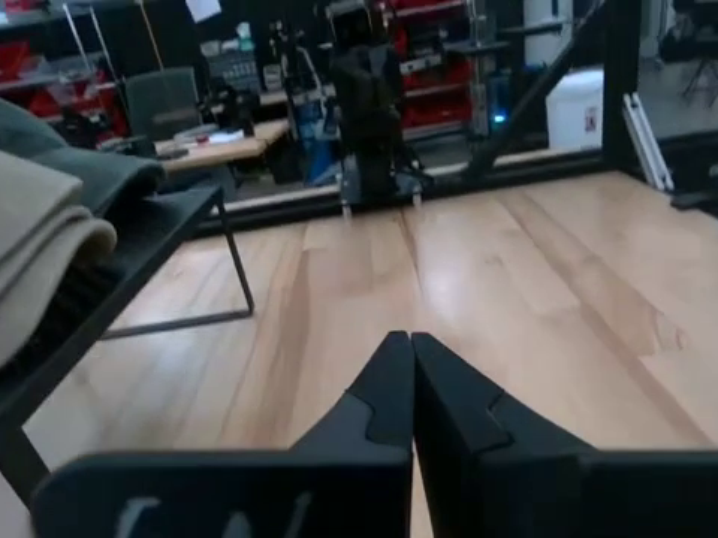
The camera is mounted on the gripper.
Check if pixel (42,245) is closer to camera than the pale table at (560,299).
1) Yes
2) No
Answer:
1)
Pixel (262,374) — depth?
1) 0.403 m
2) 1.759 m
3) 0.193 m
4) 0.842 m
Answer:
1)
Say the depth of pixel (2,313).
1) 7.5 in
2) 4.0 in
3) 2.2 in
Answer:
1)
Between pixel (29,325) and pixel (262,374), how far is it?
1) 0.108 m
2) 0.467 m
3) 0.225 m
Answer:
3)
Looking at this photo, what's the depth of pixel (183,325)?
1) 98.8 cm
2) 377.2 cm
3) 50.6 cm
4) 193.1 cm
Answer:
3)
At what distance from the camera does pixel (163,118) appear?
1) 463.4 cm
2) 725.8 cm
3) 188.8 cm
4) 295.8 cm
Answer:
4)
